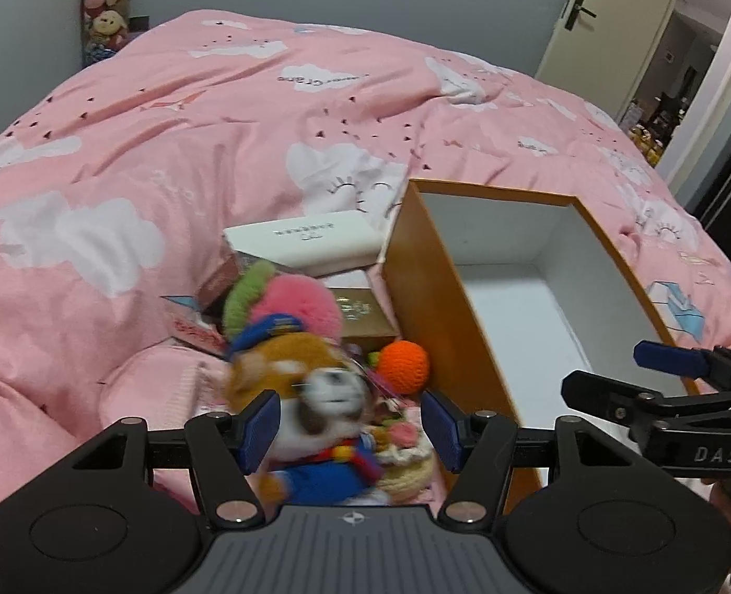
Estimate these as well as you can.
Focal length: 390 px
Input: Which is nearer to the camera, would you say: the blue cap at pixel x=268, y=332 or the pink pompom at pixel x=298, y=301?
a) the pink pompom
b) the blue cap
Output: b) the blue cap
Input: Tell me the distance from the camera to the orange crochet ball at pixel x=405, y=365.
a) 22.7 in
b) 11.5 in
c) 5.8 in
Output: b) 11.5 in
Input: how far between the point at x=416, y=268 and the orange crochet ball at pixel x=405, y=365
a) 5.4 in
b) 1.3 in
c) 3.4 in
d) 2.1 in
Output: c) 3.4 in
